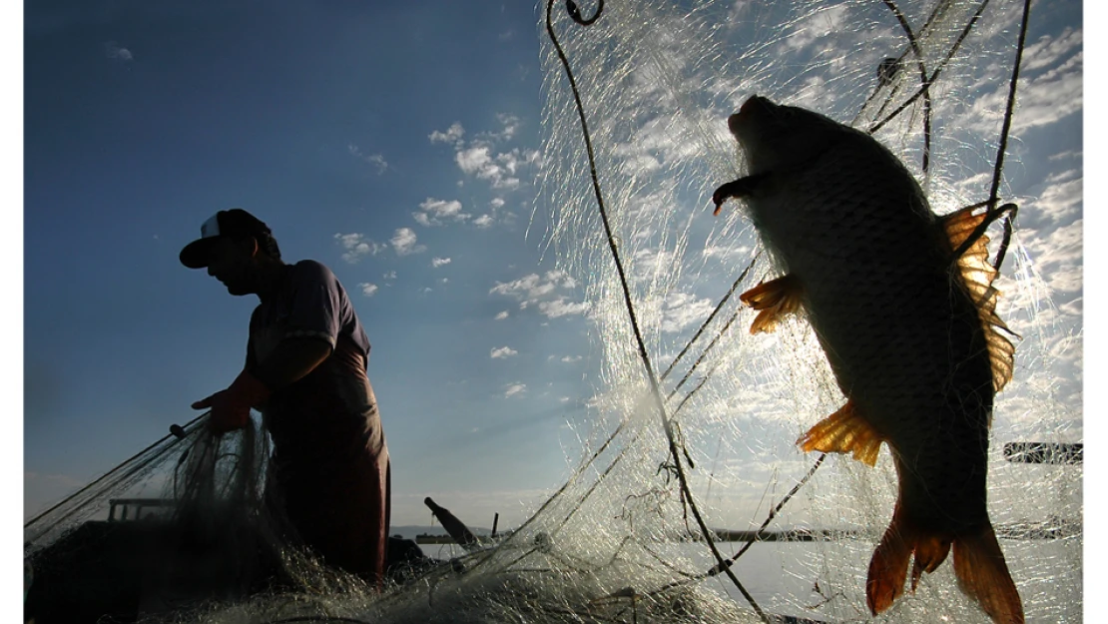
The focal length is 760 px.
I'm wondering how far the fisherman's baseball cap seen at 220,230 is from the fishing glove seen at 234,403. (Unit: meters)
About 0.653 m.
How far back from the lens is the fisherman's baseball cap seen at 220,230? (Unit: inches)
About 93.1 in.
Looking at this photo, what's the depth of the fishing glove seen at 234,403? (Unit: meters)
About 1.986 m.
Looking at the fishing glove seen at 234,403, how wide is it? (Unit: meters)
About 0.103 m.
